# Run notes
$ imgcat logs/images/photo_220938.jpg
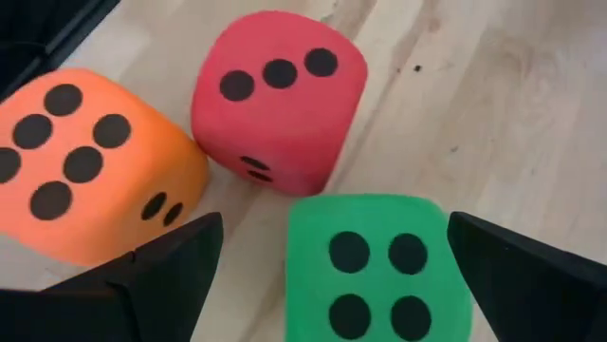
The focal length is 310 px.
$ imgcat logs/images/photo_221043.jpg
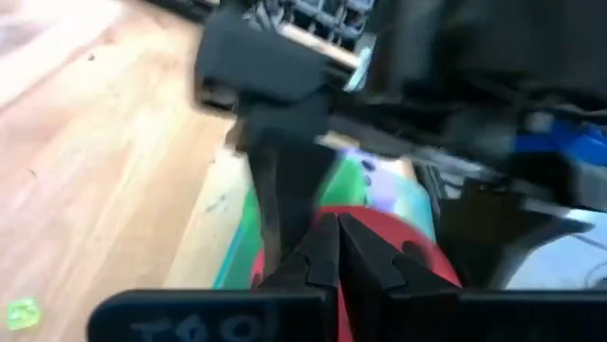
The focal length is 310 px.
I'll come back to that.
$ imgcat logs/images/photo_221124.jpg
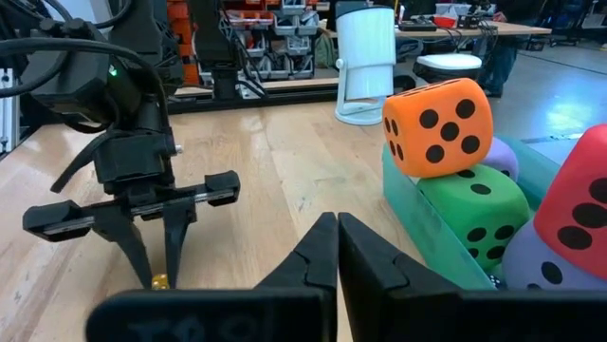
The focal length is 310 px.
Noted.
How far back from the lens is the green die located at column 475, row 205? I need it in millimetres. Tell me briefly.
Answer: That's 262 mm.
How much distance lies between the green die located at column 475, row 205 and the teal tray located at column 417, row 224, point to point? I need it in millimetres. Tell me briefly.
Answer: Roughly 73 mm in a straight line.
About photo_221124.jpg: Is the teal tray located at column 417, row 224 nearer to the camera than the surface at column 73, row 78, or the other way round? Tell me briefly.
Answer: The surface at column 73, row 78 is closer.
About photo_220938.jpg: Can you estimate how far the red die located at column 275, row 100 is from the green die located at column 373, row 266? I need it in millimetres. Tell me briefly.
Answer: 78 mm or so.
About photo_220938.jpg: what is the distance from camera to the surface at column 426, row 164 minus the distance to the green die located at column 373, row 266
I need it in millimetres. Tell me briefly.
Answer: Approximately 95 mm.
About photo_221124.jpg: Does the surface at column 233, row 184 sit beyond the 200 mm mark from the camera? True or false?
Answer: True
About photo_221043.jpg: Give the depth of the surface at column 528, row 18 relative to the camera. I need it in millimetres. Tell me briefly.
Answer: Close to 87 mm.
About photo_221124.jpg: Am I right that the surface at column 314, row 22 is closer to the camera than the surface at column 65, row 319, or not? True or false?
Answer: False
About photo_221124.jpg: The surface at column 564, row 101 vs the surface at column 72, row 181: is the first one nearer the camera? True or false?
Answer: False
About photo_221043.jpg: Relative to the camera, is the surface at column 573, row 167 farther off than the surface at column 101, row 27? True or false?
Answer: False
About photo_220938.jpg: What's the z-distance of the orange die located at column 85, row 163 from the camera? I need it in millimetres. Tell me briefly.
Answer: About 123 mm.
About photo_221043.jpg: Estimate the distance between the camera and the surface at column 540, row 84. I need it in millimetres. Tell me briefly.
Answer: The surface at column 540, row 84 sits about 87 mm away.
